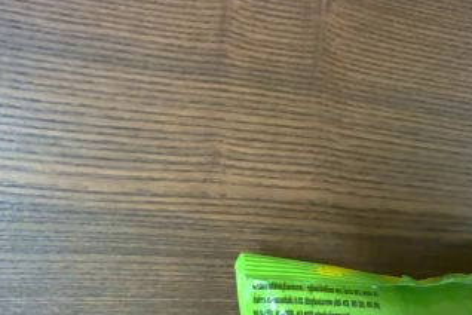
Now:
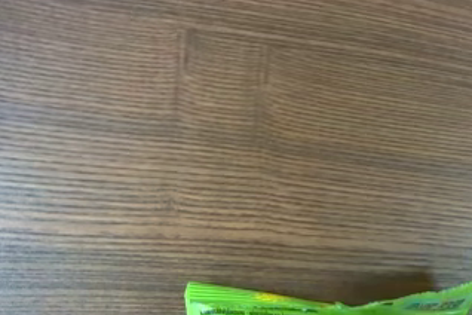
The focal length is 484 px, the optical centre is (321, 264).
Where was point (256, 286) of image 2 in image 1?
[310, 253]
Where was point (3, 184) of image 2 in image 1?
[23, 131]
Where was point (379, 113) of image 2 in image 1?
[457, 53]
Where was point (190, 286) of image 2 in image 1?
[243, 257]
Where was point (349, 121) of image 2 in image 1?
[423, 61]
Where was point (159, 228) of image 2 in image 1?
[203, 185]
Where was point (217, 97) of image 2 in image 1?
[271, 28]
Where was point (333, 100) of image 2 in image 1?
[405, 35]
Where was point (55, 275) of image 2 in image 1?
[86, 238]
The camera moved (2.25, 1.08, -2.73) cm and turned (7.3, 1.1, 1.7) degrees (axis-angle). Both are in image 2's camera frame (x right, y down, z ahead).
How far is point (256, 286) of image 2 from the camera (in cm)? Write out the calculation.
Match in image 1: (310, 253)
Lens distortion: small
With the camera's turn undone = (310, 253) rotated by (-7.3, -1.1, -1.7) degrees = (301, 315)
Shift in x = 301 − 256 = 45 px
Pixels from centre = 301 − 321 = -20 px
Depth = (focal length × move right − pixels from centre × move ahead) / shift = (484 × 2.25 − (-20) × (-2.73)) / 45 = (1089 − 54.6) / 45 = 1034.4 / 45 = 23.0 cm
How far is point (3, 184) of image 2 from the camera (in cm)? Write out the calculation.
Match in image 1: (23, 131)
Lens distortion: small
With the camera's turn undone = (23, 131) rotated by (-7.3, -1.1, -1.7) degrees = (15, 203)
Shift in y = 203 − 184 = 19 px
Pixels from centre = 203 − 264 = -61 px
Depth = (focal length × move down − pixels from centre × move ahead) / shift = (484 × 1.08 − (-61) × (-2.73)) / 19 = (522.72 − 166.53) / 19 = 356.19 / 19 = 18.7 cm
